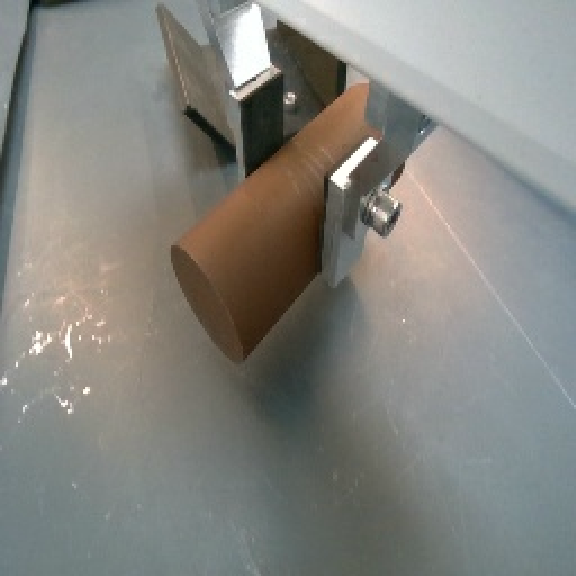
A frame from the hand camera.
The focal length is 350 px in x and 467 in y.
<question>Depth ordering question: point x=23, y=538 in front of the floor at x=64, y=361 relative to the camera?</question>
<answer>yes</answer>
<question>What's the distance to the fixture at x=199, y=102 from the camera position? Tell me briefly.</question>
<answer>217 mm or so.</answer>
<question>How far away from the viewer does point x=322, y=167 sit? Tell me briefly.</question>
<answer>142 mm.</answer>
